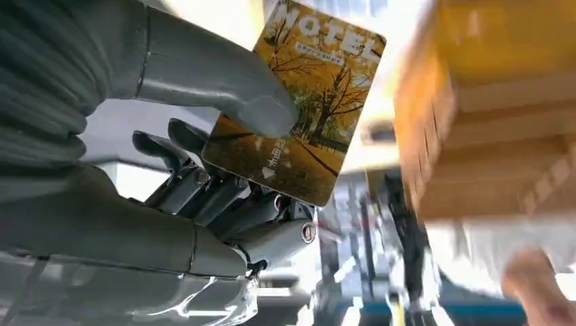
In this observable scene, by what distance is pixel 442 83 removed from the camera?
206 millimetres

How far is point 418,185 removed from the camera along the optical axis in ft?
0.956

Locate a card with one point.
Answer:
(301, 106)

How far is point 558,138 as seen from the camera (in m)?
0.239

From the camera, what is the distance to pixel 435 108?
0.728ft

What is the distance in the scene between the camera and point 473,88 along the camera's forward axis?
19.5 centimetres

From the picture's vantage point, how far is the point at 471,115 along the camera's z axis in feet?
0.650

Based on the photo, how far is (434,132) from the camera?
0.754 feet
